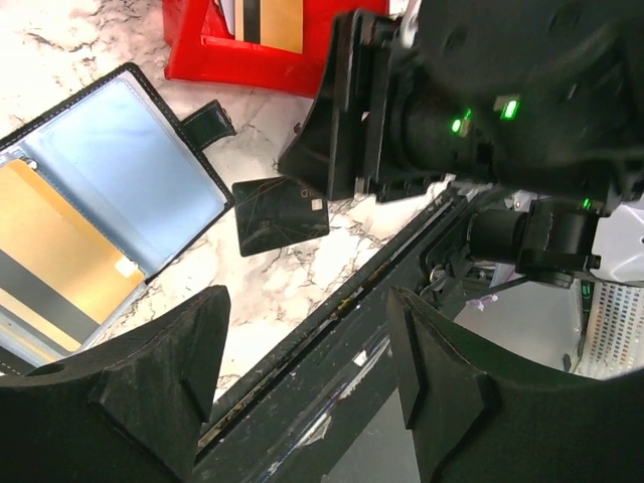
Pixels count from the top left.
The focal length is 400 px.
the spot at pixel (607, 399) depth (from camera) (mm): 40
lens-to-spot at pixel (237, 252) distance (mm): 284
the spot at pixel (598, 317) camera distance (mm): 825
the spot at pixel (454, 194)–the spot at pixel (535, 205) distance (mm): 88
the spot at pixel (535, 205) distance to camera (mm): 406
